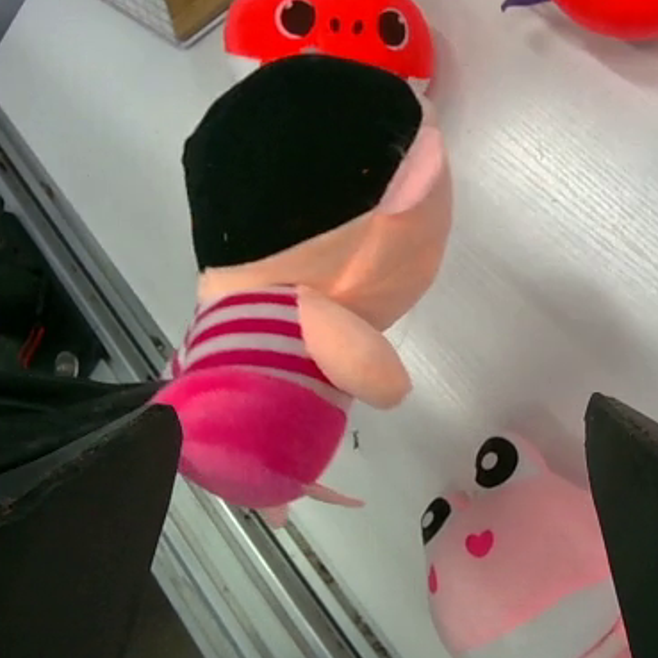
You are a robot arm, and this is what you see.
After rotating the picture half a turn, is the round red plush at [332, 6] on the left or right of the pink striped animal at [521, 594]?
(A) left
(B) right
B

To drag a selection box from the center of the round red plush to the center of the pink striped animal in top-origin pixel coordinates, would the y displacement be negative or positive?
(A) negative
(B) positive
B

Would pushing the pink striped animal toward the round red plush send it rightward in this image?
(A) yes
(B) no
B

